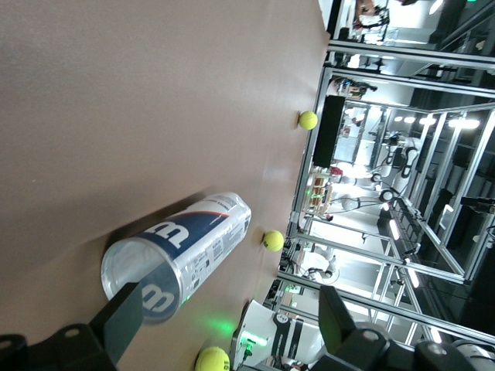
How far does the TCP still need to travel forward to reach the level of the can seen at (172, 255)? 8.0 cm from the fingertips.
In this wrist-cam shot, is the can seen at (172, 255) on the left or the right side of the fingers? left
